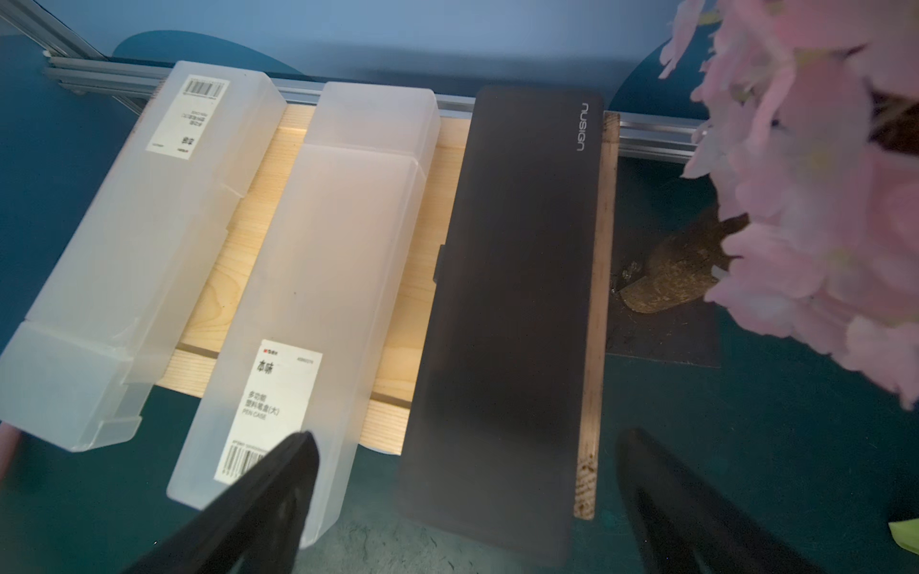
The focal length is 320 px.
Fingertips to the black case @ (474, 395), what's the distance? About 5.2 cm straight-line.
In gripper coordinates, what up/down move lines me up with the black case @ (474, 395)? It's 2.3 cm down.
